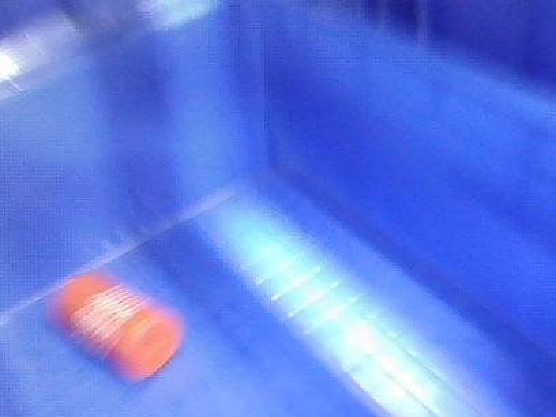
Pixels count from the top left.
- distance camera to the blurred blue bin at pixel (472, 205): 42.5 centimetres
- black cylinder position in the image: No black cylinder visible
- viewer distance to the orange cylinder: 46.9 centimetres
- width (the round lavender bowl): Not in view
